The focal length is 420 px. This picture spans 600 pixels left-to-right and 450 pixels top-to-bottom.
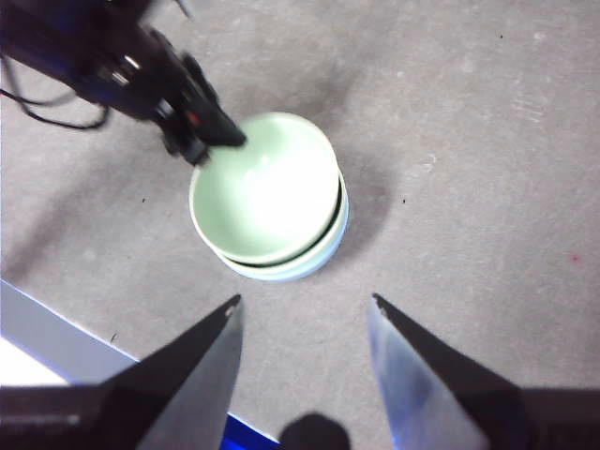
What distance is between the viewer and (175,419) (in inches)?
3.08

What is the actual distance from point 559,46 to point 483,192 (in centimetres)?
20.4

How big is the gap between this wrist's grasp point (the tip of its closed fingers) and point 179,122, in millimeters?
243

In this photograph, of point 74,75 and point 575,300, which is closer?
point 74,75

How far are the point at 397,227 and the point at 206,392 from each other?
1.152 feet

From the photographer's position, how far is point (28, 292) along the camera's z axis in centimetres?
48.5

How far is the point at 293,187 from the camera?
380 millimetres

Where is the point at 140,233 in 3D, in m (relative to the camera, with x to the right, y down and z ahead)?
(-0.192, 0.012, 0.487)

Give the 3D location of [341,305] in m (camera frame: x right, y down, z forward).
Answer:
(0.033, 0.079, 0.406)

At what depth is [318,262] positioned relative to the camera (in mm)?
362

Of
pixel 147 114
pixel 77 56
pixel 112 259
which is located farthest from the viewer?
pixel 112 259

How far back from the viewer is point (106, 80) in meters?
0.289

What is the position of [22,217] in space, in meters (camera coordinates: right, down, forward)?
(-0.356, -0.008, 0.532)

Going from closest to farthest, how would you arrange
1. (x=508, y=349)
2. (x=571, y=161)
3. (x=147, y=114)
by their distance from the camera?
(x=147, y=114), (x=508, y=349), (x=571, y=161)

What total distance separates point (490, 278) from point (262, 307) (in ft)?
0.714

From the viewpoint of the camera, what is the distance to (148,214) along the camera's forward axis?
49.5 centimetres

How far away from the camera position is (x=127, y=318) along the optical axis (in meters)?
0.447

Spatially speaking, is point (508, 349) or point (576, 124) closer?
point (508, 349)

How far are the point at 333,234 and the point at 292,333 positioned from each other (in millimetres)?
117

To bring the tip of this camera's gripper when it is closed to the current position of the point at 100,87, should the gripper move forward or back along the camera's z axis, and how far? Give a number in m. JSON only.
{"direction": "forward", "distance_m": 0.158}

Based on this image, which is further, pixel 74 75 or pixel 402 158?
pixel 402 158

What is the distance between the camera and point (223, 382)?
0.350 feet

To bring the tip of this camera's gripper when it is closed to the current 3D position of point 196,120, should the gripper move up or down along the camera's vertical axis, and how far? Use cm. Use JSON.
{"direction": "up", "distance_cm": 10.6}

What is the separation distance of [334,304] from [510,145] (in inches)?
9.51

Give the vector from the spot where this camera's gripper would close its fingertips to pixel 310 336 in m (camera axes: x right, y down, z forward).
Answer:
(0.003, 0.081, 0.267)

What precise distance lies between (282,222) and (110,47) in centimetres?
18.6

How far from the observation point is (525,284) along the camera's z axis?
0.378 meters
